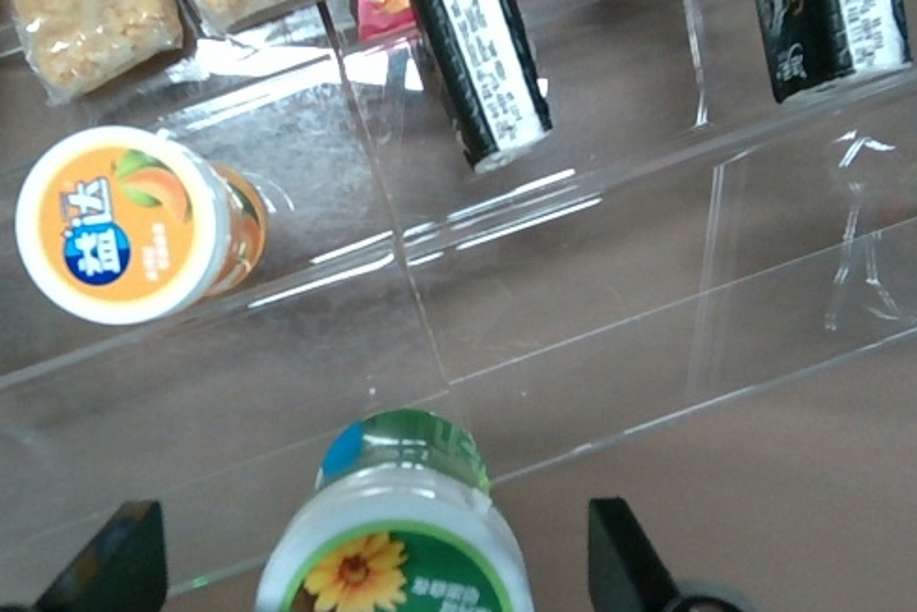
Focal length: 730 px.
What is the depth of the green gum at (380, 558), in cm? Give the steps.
Actual size ≈ 4.9 cm
Edge pixels: (269, 558), (522, 558)
Apparent size = 522 - 269 = 253 px
Distance from the camera = focal length * actual size / apparent size = 730 * 4.9 / 253 = 14.1 cm
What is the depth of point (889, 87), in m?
0.225
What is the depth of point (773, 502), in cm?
37.5
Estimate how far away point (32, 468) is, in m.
0.217
